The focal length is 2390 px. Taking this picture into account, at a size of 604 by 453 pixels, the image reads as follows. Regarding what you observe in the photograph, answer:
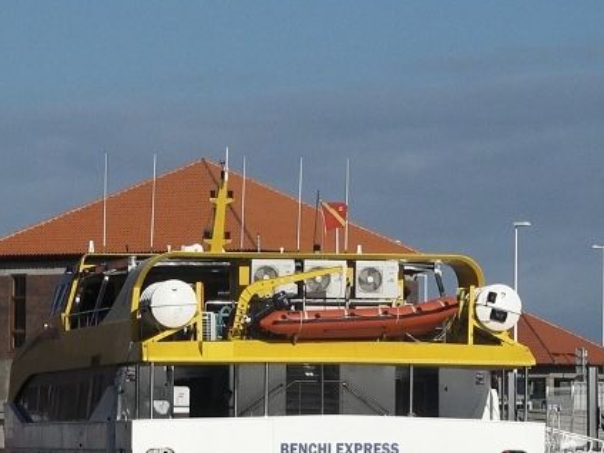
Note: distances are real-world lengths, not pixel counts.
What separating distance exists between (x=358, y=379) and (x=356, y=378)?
3cm

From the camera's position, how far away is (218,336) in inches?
1394

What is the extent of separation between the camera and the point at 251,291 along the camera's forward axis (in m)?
34.6

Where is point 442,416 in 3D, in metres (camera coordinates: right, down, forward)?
(2.01, 2.72, 34.19)

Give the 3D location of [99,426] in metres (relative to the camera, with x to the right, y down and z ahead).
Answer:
(-3.02, 2.98, 35.65)

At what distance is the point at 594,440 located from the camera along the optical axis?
1473 inches

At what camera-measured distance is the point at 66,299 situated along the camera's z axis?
138ft

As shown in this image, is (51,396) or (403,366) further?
(51,396)

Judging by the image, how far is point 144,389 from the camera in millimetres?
33887

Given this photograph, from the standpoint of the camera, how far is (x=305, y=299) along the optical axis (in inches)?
1355

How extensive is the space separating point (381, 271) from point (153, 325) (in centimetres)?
362

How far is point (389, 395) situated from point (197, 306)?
9.91ft

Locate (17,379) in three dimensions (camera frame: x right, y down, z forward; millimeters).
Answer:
(-5373, 2898, 45333)

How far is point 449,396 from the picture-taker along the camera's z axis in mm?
34222

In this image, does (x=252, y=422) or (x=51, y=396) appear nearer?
(x=252, y=422)

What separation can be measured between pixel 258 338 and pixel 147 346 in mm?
1610

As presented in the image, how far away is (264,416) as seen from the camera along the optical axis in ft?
108

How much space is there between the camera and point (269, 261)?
36.2 metres

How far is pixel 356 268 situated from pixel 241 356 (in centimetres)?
290

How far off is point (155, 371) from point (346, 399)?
9.01 feet
